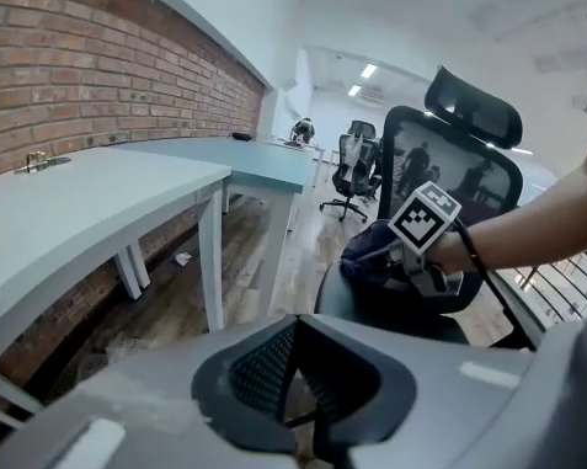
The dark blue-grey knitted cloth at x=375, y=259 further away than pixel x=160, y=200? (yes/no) yes
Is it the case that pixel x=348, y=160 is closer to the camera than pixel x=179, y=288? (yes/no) no
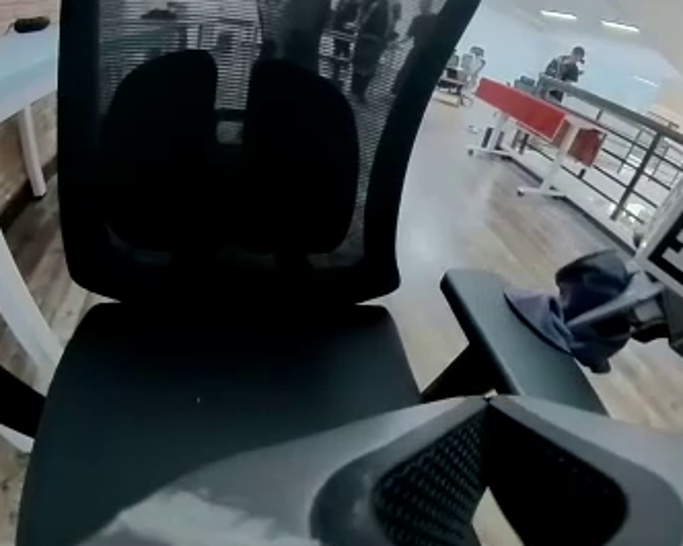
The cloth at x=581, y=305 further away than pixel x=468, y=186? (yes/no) no
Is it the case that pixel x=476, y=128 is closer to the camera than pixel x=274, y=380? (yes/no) no
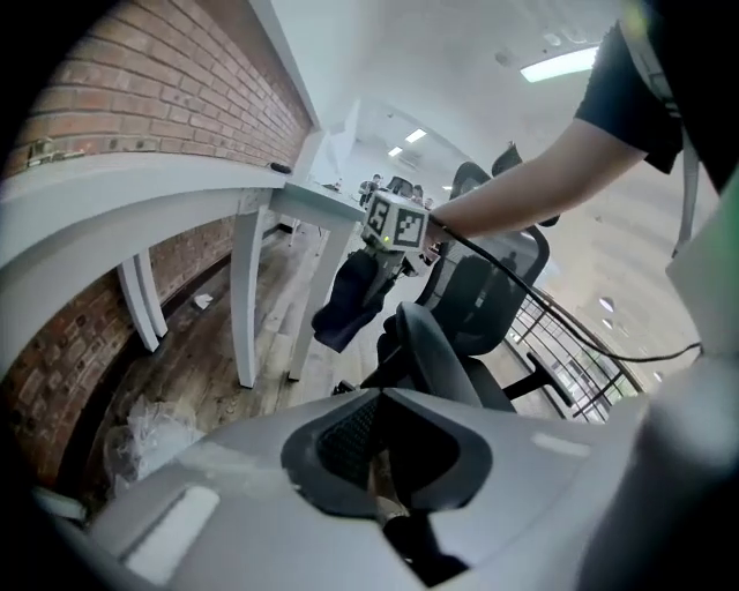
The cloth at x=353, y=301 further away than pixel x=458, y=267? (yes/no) no
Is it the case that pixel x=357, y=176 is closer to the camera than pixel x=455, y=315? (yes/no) no
